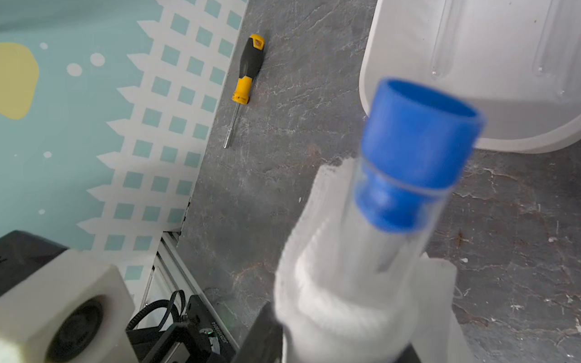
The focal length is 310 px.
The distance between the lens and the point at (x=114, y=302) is 5 inches.
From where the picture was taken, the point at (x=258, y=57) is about 19 inches away.
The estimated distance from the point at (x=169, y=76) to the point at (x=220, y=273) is 15 inches.
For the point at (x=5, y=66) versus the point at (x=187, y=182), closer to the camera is the point at (x=5, y=66).
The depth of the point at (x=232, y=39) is 26 inches.
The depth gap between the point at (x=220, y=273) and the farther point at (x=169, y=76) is 5 inches.
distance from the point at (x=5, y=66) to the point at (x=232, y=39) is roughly 15 inches
